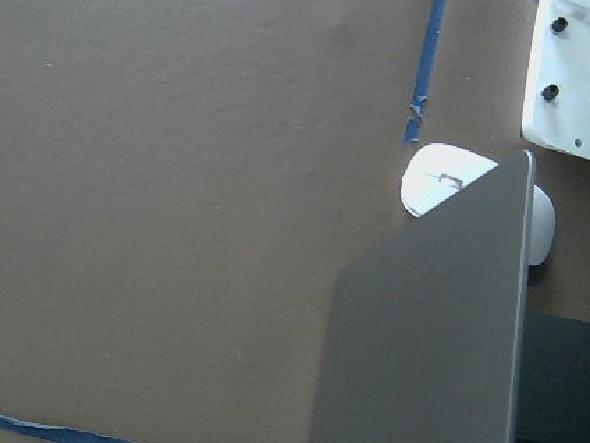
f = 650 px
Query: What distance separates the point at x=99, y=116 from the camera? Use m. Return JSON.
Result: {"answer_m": 0.404}
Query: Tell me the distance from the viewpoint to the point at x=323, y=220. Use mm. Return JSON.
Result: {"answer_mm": 419}
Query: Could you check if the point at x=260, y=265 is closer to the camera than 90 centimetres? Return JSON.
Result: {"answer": true}
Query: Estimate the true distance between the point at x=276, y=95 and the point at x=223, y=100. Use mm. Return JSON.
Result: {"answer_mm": 36}
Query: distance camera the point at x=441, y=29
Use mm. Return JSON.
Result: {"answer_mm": 483}
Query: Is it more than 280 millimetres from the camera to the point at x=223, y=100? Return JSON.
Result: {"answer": true}
